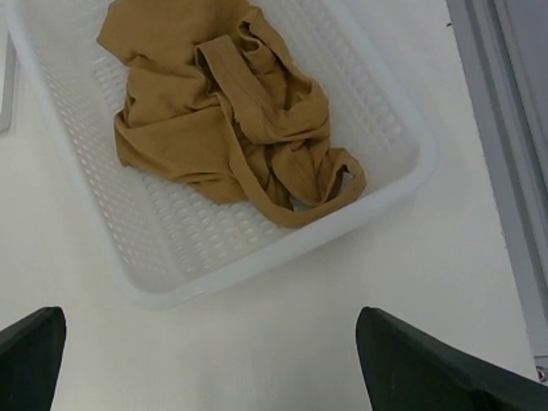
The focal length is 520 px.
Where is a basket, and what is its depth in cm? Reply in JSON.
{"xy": [175, 245], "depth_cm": 49.0}
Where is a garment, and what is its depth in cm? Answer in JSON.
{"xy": [223, 119], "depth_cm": 48.0}
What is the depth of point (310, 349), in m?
0.452
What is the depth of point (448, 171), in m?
0.484
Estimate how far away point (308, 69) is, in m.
0.490
